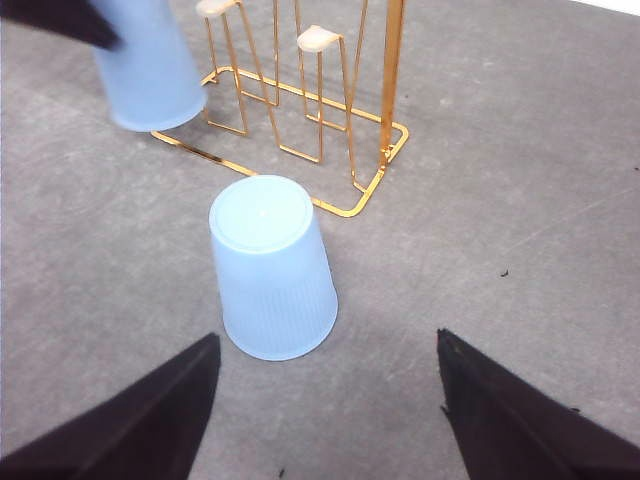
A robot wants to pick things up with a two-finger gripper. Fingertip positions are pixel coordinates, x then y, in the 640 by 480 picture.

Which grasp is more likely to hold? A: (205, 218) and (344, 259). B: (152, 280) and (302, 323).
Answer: A

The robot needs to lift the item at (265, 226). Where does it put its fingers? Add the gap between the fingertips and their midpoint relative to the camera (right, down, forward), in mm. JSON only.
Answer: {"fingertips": [[198, 270], [339, 242]], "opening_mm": 81, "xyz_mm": [-33, 10, 257]}

